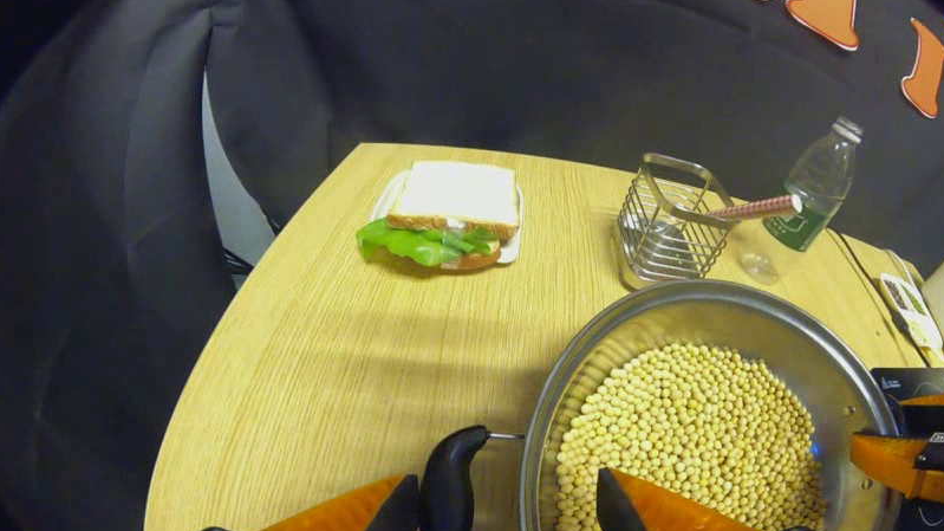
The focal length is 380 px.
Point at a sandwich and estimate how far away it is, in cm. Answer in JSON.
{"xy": [450, 221], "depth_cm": 28.6}
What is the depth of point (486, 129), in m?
0.463
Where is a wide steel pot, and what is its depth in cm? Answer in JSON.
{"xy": [734, 316], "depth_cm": 23.4}
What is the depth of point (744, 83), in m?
0.328
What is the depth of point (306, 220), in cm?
34.1
